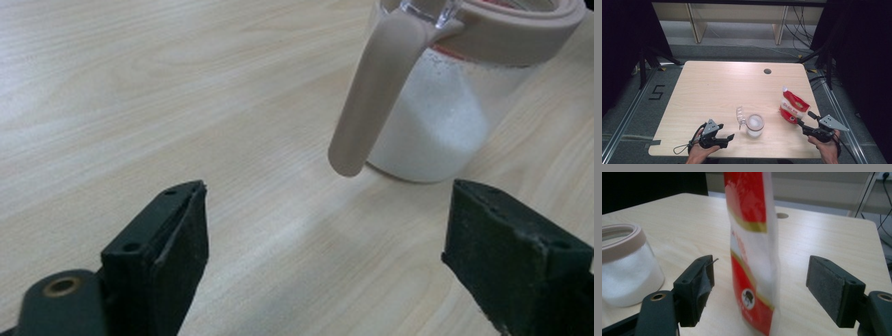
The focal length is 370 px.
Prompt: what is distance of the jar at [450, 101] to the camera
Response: 6in

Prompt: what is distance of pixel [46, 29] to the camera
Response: 9in

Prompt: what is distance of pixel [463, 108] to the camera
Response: 6in

